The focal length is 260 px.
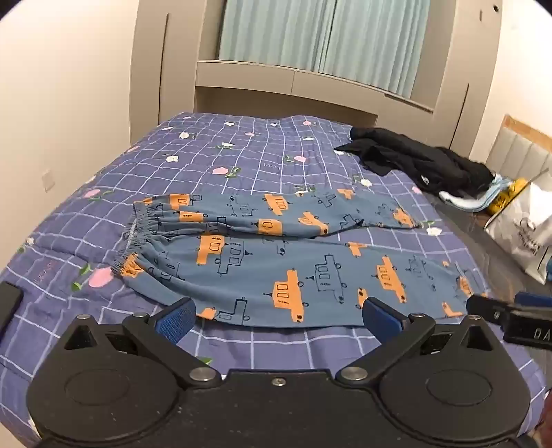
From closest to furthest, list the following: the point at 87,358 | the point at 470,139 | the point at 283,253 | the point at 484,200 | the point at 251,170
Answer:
the point at 87,358
the point at 283,253
the point at 251,170
the point at 484,200
the point at 470,139

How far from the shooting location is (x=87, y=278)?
308 millimetres

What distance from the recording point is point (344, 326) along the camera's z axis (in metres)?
0.32

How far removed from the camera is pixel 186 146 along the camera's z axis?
78.1 centimetres

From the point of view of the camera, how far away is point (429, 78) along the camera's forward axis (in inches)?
62.71

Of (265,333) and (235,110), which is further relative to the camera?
(235,110)

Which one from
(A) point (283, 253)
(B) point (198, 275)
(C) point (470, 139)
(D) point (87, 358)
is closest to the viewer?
(D) point (87, 358)

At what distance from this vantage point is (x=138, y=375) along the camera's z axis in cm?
5.3

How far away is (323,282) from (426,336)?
304 millimetres

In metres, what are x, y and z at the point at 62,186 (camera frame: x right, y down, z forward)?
(-1.212, -0.289, 1.048)

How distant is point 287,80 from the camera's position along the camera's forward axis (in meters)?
1.54

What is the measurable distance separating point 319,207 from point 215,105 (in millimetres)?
1630

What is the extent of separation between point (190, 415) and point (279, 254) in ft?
1.24

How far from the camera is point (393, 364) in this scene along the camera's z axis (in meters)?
0.06

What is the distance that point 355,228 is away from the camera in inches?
20.03

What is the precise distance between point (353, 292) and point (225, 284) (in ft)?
0.62

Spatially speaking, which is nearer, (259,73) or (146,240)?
(146,240)

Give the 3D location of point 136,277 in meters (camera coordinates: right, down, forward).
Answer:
(-0.200, 0.055, 0.319)

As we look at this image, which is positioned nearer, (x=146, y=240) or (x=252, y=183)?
(x=146, y=240)

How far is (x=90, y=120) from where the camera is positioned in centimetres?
115.6

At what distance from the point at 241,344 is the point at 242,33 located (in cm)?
228.5

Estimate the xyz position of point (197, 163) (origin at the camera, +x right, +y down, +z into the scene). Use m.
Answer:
(-0.231, -0.211, 0.686)

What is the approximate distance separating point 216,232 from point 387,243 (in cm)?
32.7
